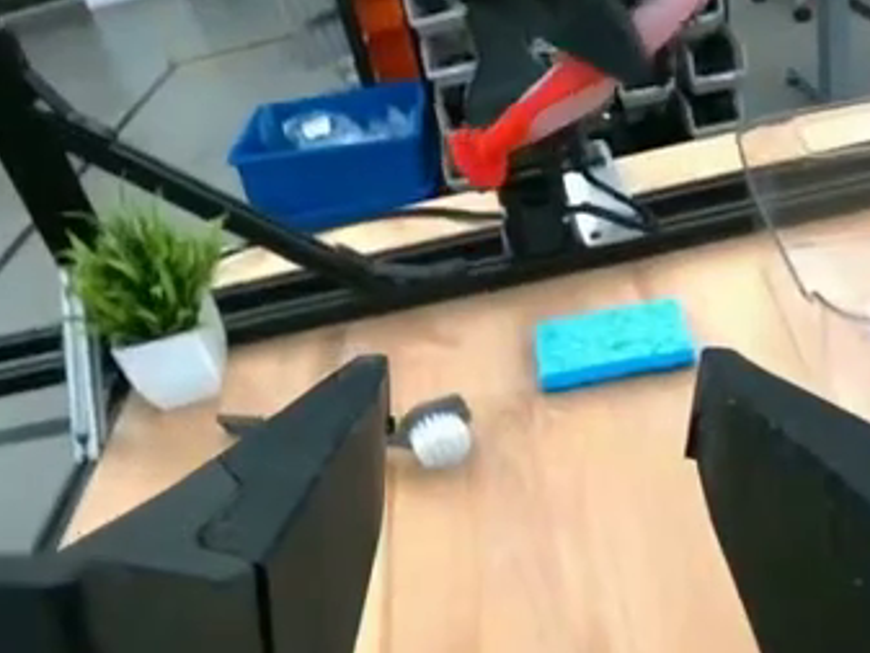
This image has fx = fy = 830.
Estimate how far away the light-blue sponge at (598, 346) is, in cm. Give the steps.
Actual size ~ 10.4 cm
Endpoints: (536, 359), (686, 329)
Size in the image = sqrt((686 - 536)**2 + (359 - 329)**2) = 153 px
Distance from the camera = focal length * actual size / size in the image = 830 * 10.4 / 153 = 56.4 cm
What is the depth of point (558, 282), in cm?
68.2
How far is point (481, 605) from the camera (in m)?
0.439
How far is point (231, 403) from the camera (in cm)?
64.5
